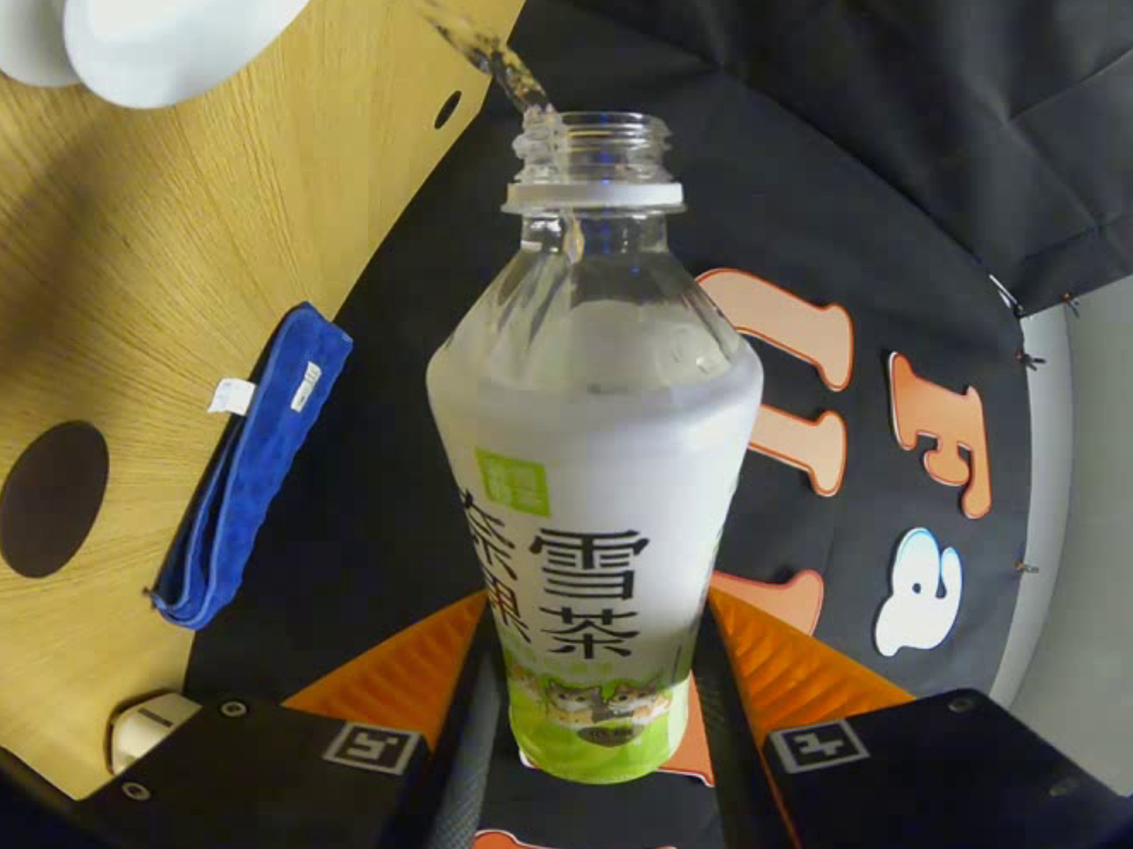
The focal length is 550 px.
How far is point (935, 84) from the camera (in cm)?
73.1
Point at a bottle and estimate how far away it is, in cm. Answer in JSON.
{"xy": [591, 372], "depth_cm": 7.9}
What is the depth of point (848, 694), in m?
0.080
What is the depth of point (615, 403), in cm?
7.7
